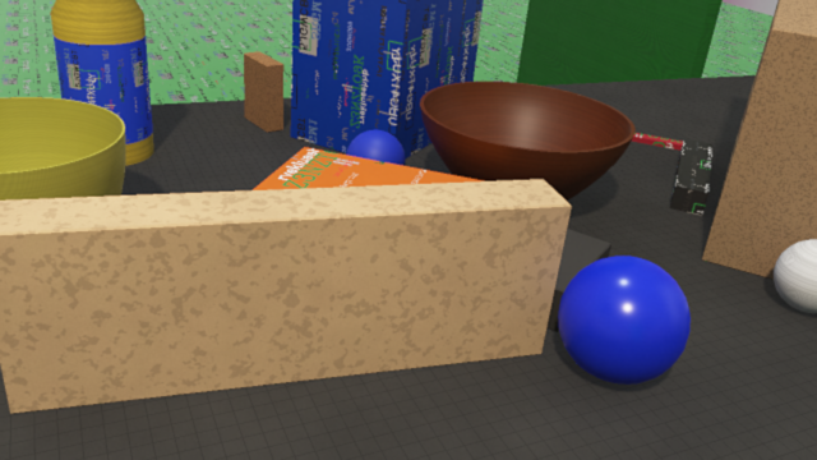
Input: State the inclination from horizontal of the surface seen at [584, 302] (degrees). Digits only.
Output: 62
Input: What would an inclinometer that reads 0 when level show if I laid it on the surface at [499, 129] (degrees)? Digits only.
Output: 54
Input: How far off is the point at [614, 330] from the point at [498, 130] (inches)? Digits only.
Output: 10
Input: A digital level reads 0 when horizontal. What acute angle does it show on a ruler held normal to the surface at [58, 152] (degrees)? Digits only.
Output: 13
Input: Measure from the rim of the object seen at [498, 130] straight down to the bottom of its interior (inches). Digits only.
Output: 2
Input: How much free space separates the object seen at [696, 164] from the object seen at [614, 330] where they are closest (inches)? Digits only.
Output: 7
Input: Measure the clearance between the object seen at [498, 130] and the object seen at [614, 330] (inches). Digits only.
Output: 4
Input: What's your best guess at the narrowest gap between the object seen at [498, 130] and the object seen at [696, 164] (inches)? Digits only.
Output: 2
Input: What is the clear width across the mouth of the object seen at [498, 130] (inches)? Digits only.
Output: 5
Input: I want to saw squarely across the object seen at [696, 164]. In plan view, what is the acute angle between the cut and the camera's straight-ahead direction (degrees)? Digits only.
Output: 69
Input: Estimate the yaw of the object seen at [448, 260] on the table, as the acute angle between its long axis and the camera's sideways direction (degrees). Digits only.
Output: 16
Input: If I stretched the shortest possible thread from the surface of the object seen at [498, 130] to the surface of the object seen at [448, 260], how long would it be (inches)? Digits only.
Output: 3
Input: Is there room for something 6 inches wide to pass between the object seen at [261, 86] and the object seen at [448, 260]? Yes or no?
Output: Yes
